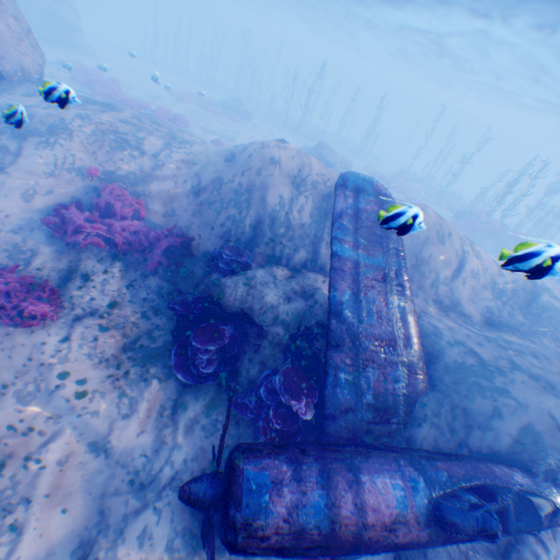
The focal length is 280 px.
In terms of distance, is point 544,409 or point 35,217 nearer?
point 544,409

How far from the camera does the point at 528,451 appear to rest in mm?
5496

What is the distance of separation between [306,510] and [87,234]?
7681 millimetres

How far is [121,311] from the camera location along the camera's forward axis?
6.75 m

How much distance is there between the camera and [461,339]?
7.13 meters

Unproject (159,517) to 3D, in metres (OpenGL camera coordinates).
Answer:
(-1.89, -3.74, -4.40)

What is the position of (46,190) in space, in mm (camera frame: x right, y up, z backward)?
(-6327, 2434, -7598)

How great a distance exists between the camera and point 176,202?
346 inches

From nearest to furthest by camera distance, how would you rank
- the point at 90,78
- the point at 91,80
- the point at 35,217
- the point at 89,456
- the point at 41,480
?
the point at 41,480, the point at 89,456, the point at 35,217, the point at 91,80, the point at 90,78

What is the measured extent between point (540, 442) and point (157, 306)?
8.79 m

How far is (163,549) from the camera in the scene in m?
4.16

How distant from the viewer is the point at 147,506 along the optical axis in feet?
14.6

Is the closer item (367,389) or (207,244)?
(367,389)

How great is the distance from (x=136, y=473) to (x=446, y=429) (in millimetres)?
5993

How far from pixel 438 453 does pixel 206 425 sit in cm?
450

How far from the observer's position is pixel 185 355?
6.39 m

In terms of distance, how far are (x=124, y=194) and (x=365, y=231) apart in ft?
22.2

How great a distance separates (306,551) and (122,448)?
11.1 ft

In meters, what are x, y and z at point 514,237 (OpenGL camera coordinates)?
(17.92, 3.24, -21.36)

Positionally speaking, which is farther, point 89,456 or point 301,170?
point 301,170

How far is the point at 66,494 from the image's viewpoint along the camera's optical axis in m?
4.19

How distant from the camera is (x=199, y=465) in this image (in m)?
5.10

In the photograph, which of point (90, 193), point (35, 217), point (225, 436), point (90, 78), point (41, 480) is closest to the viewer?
point (41, 480)
